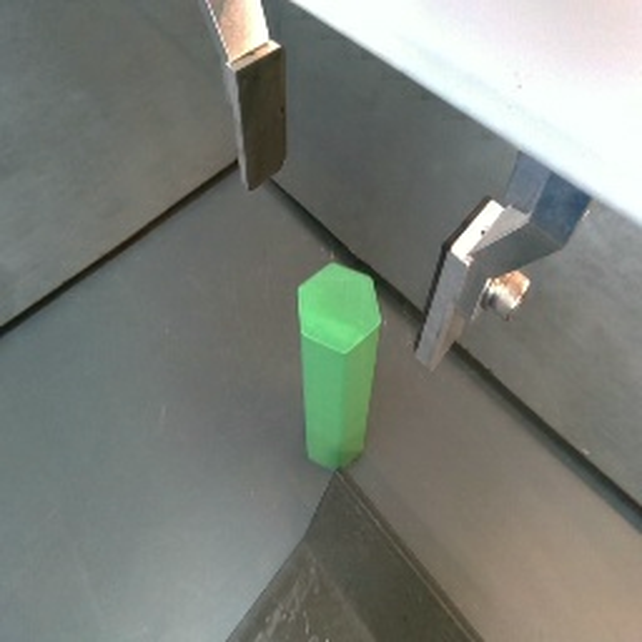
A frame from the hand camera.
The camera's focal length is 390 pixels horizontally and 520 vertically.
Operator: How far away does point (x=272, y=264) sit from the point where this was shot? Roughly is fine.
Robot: Around 13 in.
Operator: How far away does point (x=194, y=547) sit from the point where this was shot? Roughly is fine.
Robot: Around 9 in.
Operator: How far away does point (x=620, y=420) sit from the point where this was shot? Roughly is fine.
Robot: Around 9 in.
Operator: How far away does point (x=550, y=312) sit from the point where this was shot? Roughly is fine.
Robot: Around 10 in.
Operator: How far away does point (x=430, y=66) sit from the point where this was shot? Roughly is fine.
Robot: Around 3 in.
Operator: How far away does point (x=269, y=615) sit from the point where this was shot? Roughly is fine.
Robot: Around 8 in.
